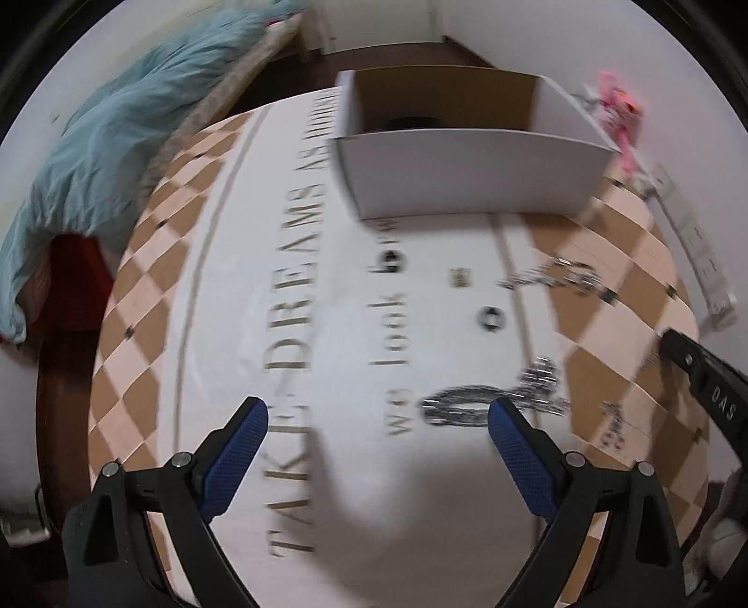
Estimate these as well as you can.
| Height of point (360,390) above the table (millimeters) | 0 |
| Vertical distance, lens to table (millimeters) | 153 |
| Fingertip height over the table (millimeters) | 19 |
